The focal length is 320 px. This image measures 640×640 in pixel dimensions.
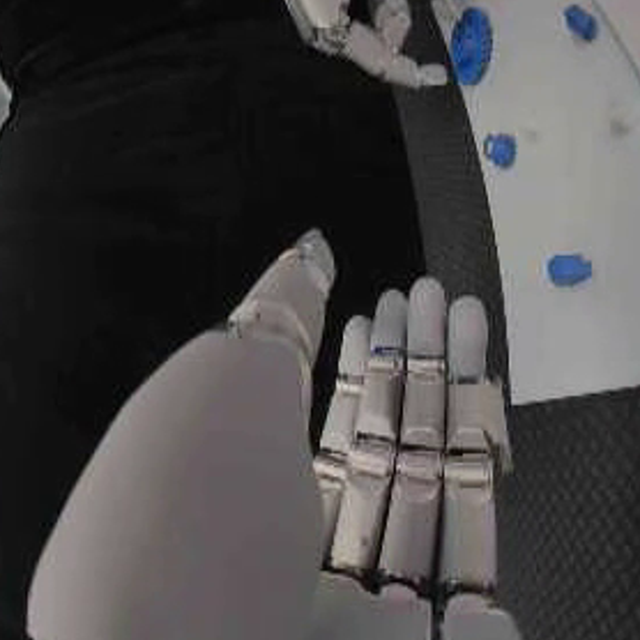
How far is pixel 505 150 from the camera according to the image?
21.6cm

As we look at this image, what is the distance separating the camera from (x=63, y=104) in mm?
1135

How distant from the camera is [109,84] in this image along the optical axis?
113.9 centimetres

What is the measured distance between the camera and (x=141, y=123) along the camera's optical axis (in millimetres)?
1008

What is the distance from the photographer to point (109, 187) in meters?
0.90

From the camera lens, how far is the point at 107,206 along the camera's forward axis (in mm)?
872

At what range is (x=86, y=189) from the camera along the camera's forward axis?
90.5 cm

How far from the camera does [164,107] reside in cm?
102.8

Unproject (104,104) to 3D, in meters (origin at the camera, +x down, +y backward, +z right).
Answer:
(-0.806, -1.082, -0.885)

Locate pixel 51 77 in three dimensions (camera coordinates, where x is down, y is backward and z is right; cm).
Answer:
(-125.8, -126.2, -148.1)

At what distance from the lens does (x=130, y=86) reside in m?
1.11
